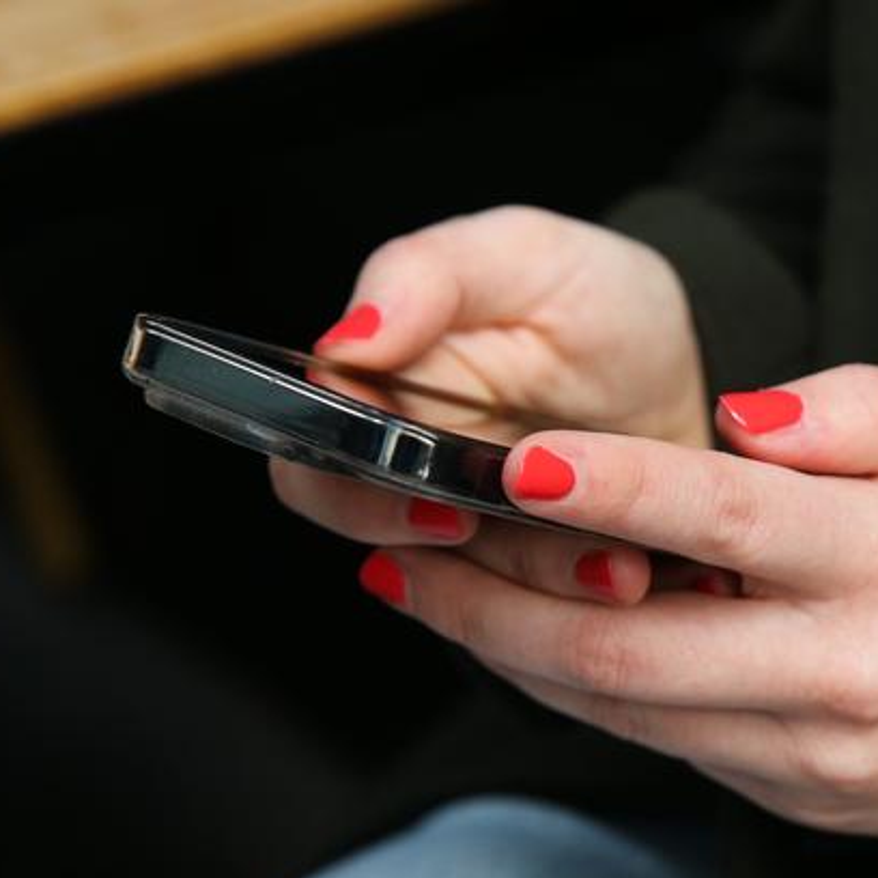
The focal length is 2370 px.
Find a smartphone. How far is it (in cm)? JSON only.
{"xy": [308, 414], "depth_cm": 48.5}
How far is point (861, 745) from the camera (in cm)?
56.8
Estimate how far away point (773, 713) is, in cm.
56.8
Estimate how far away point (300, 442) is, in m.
0.489
